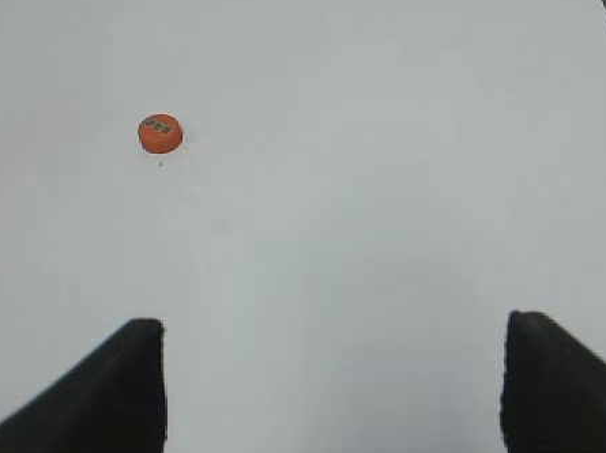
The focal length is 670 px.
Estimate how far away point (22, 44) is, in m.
0.546
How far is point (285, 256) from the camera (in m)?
0.423
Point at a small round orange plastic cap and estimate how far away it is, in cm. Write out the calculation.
Pixel: (161, 135)
Endpoints: (138, 133), (181, 133)
Apparent span = 181 - 138 = 43 px
True span ≈ 3.0 cm
Distance from the camera = focal length × true span / apparent span = 670 × 3.0 / 43 = 46.7 cm
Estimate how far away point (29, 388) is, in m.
0.371
